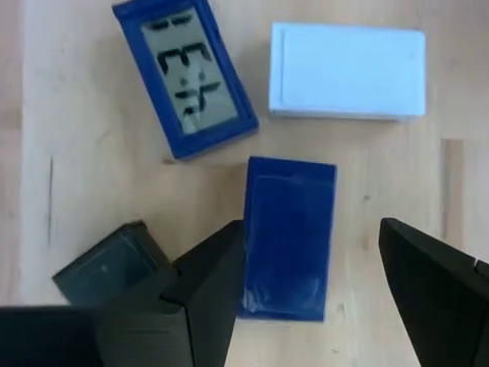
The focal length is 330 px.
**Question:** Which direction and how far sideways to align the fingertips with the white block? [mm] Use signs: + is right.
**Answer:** 12

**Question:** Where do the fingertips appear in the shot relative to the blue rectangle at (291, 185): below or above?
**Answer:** below

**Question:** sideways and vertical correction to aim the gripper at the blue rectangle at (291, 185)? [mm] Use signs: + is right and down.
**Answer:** [-10, -11]

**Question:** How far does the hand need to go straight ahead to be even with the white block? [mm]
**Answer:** 41

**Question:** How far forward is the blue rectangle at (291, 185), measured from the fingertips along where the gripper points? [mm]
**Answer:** 23

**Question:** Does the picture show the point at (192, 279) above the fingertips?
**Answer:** no

